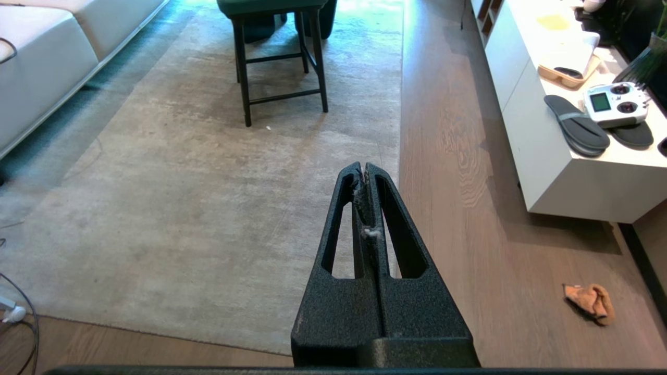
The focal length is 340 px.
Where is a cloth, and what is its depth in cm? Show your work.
Pixel: (591, 302)
Opposite edges: (582, 310), (601, 286)
Size in pixels = sqrt((601 - 582)**2 + (310 - 286)**2) = 31 px
Real size ~ 10.5 cm
Depth = focal length * real size / size in pixels = 340 * 10.5 / 31 = 115.2 cm
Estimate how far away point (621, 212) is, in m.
1.190
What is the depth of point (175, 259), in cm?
122.9
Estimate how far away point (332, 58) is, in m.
2.055
